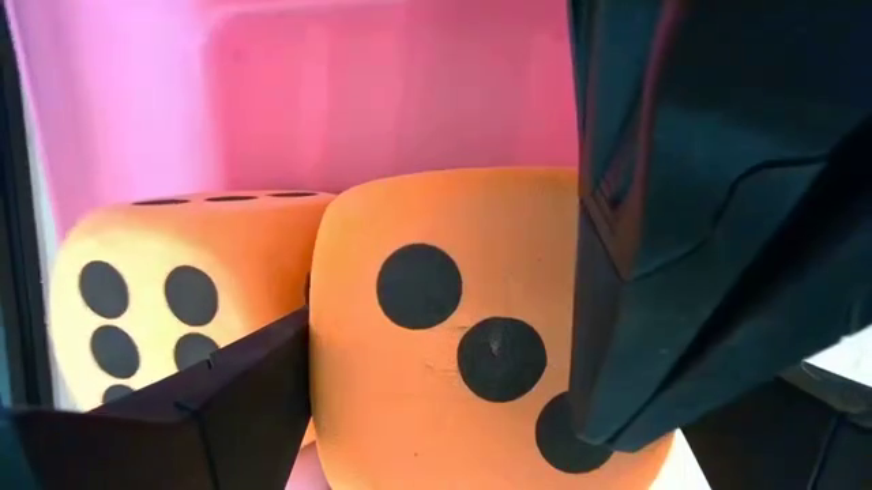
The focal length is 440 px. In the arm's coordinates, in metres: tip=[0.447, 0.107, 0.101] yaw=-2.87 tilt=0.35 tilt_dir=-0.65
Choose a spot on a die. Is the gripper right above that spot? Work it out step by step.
Die: at (443, 260)
Where the gripper would land: (480, 325)
Error right in the picture ≈ -0.003 m
Error up in the picture ≈ 0.019 m
Picture right, in the arm's axes = (cos(yaw), sin(yaw)) = (cos(-2.87), sin(-2.87)) = (-0.963, -0.268)
Picture up, in the arm's axes = (-sin(yaw), cos(yaw)) = (0.268, -0.963)
Move = error right × picture right + error up × picture up = -0.003 × (-0.963, -0.268) + 0.019 × (0.268, -0.963) = (0.008, -0.017) m
New position = tip + move = (0.447, 0.107) + (0.008, -0.017) = (0.455, 0.090) m
Distance to move = √(0.008² + (-0.017)²) = 0.019 m
Lined up (within 0.02 m)? 0.019 < 0.02, so yes
